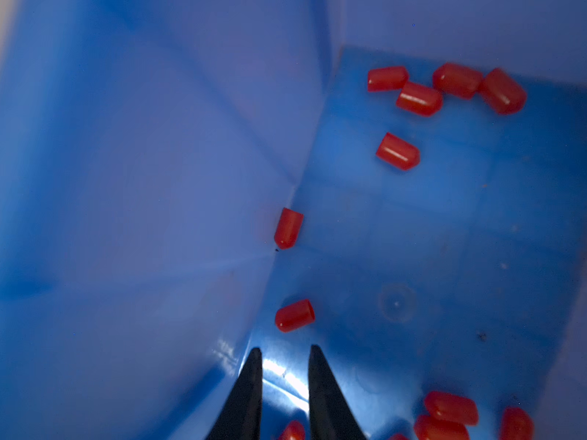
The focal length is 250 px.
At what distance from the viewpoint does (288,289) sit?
0.13 m

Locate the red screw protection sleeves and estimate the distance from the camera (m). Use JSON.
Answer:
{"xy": [295, 315], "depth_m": 0.119}

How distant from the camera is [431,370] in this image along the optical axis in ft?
0.37

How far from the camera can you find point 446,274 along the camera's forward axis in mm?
114

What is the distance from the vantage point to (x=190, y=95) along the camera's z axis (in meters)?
0.05

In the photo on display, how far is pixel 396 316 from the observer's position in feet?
0.38

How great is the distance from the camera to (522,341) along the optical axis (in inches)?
4.14

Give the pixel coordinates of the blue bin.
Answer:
(138, 190)

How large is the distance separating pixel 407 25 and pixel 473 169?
68 millimetres

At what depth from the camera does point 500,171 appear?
0.11 metres

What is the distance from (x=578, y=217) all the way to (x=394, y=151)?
0.08 metres

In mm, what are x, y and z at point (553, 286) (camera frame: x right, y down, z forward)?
(107, 26, 104)

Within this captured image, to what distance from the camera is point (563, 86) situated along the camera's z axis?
107 millimetres

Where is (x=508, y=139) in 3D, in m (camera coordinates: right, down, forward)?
(0.094, -0.033, 0.110)

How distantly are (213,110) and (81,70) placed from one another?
28mm

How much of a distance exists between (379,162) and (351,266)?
0.05 metres
